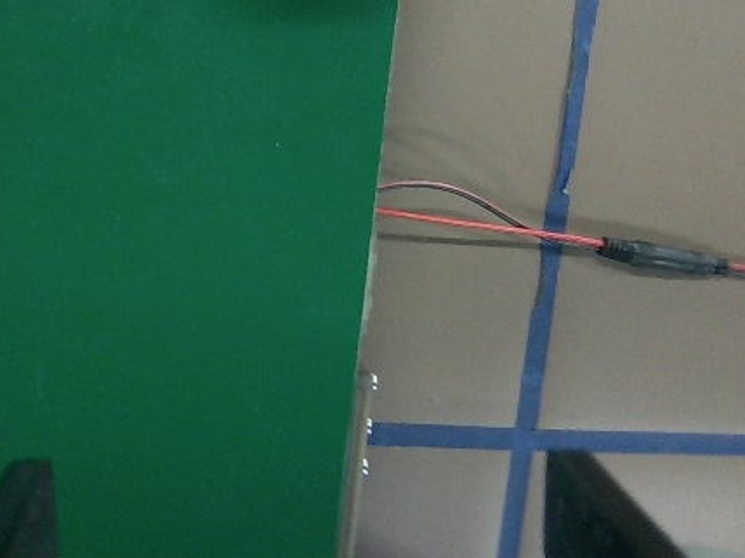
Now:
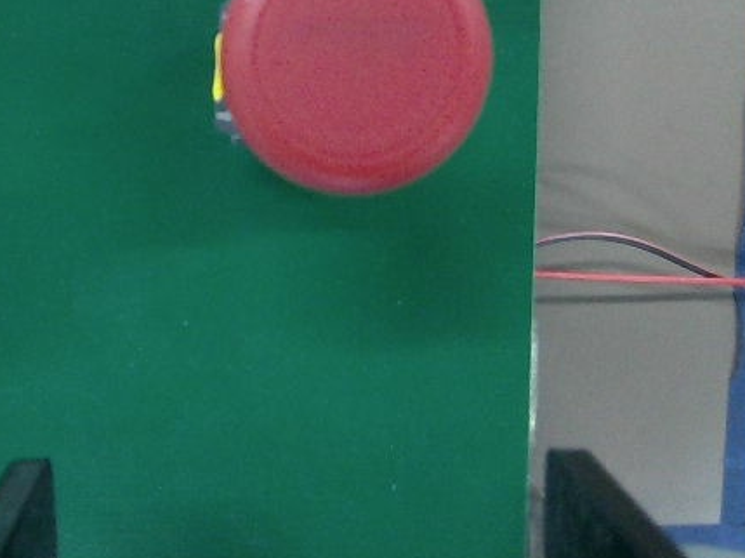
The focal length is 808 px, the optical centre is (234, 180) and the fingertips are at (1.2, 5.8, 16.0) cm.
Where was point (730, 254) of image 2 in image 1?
[540, 213]
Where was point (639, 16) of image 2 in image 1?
[487, 14]
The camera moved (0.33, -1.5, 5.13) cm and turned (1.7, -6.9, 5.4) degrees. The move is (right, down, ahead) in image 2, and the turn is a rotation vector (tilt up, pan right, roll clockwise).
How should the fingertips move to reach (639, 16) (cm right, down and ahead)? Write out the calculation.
Match in image 1: (487, 14)
Lens distortion: small
Corrected for the turn = (487, 14) rotated by (-1.7, 6.9, -5.4) degrees = (580, 3)
Parallax in x = 580 − 639 = -59 px
Pixels from centre = 580 − 234 = 346 px
Depth = (focal length × move right − pixels from centre × move ahead) / parallax = (808 × 0.33 − 346 × 5.13) / (-59) = (266.64 − 1774.98) / (-59) = -1508.34 / (-59) = 25.6 cm
Right of the camera = (x − centre x) × depth / focal length = (639 − 234) × 25.6 / 808 = 12.8 cm
Down from the camera = (y − centre y) × depth / focal length = (16 − 180) × 25.6 / 808 = -5.2 cm
From the fingertips = (right, down, depth) − fingertips = (12.8, -5.2, 25.6) − (1.2, 5.8, 16.0) = (11.6, -11.0, 9.6) cm
Between the fingers? no
